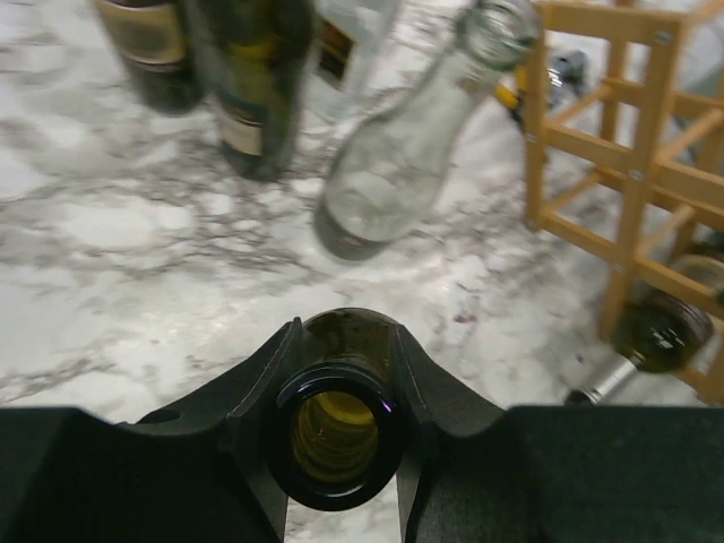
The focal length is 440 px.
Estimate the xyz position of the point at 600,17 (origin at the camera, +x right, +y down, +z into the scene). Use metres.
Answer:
(0.170, -0.188, 0.318)

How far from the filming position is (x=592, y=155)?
384 millimetres

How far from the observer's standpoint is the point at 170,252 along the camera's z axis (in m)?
0.41

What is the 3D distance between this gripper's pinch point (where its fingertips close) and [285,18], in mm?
201

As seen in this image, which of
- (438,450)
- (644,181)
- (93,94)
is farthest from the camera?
(93,94)

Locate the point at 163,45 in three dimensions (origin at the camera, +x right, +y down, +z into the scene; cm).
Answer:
(-15.3, -17.5, 33.2)

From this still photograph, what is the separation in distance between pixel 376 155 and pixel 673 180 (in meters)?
0.24

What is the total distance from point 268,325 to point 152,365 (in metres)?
0.11

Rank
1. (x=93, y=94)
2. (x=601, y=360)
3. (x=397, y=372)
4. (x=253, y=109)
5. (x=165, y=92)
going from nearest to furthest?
(x=397, y=372) → (x=253, y=109) → (x=165, y=92) → (x=93, y=94) → (x=601, y=360)

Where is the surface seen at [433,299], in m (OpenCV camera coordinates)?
(0.071, 0.023, 0.465)

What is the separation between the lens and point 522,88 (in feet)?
1.72

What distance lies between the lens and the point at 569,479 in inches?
1.24

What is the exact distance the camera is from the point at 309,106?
46.3 centimetres

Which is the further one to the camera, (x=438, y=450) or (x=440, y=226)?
(x=440, y=226)

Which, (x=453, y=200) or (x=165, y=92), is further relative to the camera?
(x=453, y=200)

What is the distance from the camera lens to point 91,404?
0.37 meters

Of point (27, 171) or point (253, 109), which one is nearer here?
point (253, 109)

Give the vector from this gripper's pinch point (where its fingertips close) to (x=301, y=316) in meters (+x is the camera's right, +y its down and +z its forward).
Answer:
(-0.055, 0.019, 0.280)

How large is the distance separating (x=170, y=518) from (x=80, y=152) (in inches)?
17.48

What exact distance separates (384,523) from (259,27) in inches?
16.43

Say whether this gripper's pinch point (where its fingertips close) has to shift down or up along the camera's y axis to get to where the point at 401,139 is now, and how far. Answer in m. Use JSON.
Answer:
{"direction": "up", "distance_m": 0.096}

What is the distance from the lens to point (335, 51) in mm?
361

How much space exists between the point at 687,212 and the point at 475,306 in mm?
232

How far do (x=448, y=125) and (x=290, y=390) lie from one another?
16.9 cm

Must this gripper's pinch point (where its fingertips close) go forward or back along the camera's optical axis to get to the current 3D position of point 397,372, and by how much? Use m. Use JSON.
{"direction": "back", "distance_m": 0.037}

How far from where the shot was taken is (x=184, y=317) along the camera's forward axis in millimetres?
403

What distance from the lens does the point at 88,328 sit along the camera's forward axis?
0.38 metres
